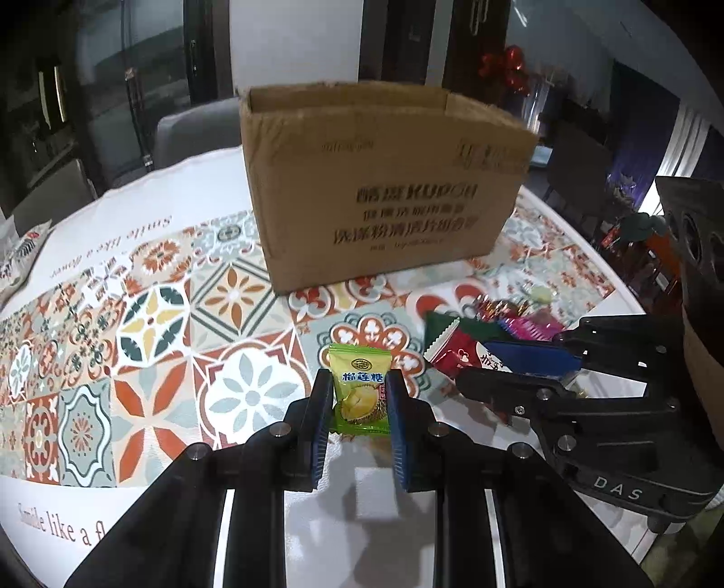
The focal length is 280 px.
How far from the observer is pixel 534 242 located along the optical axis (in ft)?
1.038

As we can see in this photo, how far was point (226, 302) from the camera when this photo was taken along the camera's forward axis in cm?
22.6

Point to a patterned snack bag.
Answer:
(21,258)

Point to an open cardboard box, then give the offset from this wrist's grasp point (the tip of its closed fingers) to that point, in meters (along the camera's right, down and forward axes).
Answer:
[385, 190], offset (0.018, -0.114, 0.046)

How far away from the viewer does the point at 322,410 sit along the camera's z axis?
9.3 centimetres

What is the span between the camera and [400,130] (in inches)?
5.58

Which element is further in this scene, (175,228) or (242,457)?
(175,228)

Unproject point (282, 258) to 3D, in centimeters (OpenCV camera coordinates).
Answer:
(-5.6, -3.6, 19.7)

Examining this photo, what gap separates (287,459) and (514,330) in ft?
0.646

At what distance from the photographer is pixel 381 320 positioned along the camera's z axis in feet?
0.735

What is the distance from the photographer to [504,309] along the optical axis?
218 millimetres

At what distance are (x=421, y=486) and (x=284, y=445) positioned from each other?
41 mm

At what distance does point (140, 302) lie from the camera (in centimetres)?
21.9

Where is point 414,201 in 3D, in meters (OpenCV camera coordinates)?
(0.041, -0.078, 0.192)

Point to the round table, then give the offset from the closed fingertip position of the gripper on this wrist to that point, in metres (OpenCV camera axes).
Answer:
(150, 190), offset (-0.383, -0.250, 0.240)

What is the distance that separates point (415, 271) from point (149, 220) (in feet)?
1.231

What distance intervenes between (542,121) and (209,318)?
388.4 centimetres

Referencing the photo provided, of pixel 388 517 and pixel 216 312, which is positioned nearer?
pixel 388 517

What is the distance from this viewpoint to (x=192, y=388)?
0.176m

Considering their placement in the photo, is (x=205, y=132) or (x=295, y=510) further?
(x=205, y=132)

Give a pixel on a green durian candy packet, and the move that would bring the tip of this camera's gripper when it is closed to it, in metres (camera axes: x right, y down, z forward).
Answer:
[360,389], offset (0.001, 0.000, -0.015)
